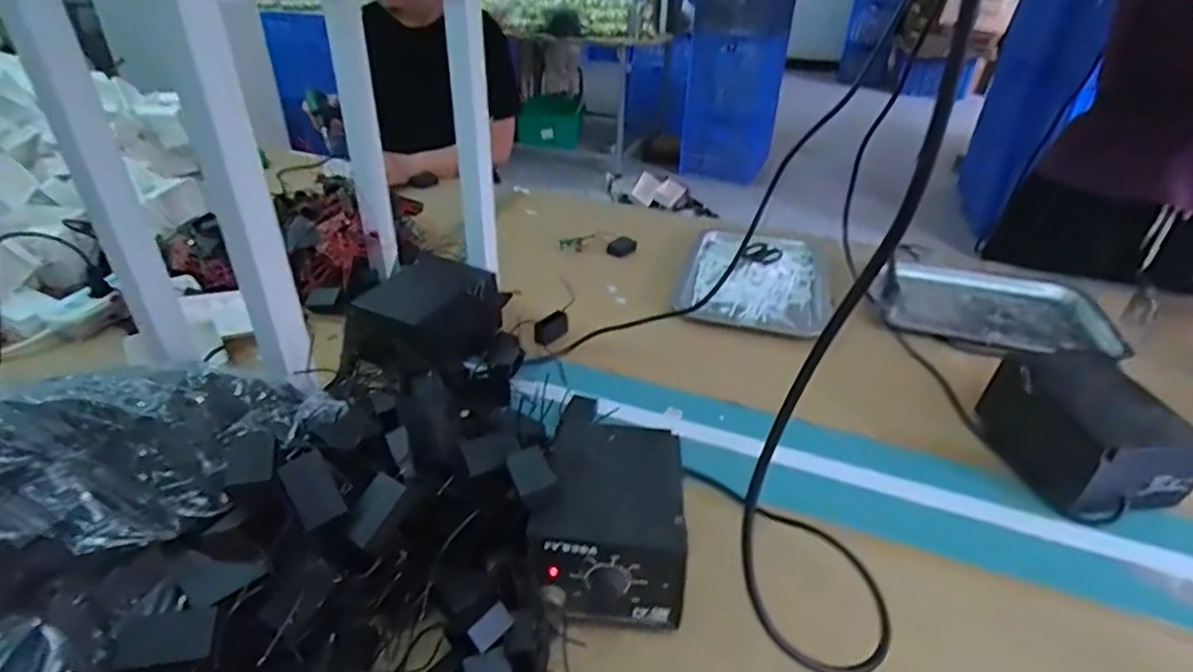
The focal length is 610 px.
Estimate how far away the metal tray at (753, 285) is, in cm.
93.9
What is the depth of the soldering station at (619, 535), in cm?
48.9
